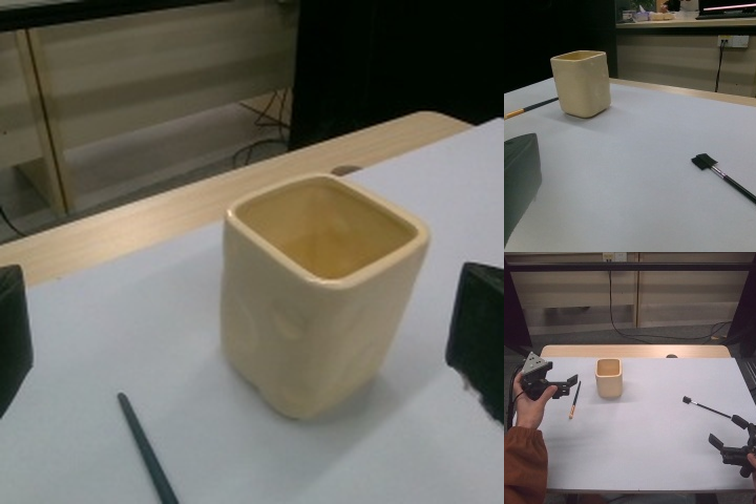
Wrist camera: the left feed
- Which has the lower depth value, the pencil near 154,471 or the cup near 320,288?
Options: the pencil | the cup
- the cup
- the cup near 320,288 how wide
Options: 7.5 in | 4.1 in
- 4.1 in
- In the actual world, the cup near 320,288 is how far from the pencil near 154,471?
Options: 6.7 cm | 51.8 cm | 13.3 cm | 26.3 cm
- 13.3 cm
